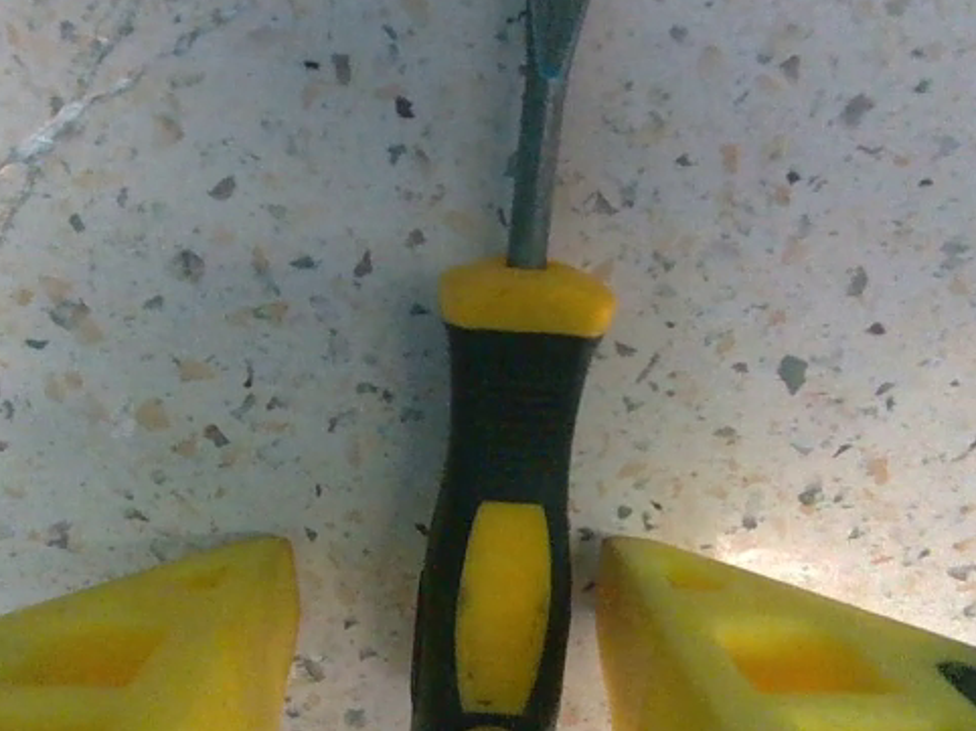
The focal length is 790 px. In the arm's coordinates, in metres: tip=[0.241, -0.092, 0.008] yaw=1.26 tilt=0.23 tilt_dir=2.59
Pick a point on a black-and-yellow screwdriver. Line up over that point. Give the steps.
Black-and-yellow screwdriver: pixel (499, 472)
Where the gripper would land: (443, 577)
Gap right in the picture ≈ 0.006 m
Gap up in the picture ≈ 0.019 m
Picture right, in the arm's axes = (cos(yaw), sin(yaw)) = (cos(1.26), sin(1.26)) = (0.306, 0.952)
Picture up, in the arm's axes = (-sin(yaw), cos(yaw)) = (-0.952, 0.306)
Move = gap right * picture right + gap up * picture up = 0.006 * (0.306, 0.952) + 0.019 * (-0.952, 0.306) = (-0.016, 0.012) m
Target = tip + move = (0.241, -0.092) + (-0.016, 0.012) = (0.225, -0.080) m
Length of the move = sqrt((-0.016)^2 + 0.012^2) = 0.02000 m
Lined up before the move (within 0.02 m)? 0.02000 >= 0.02, so no
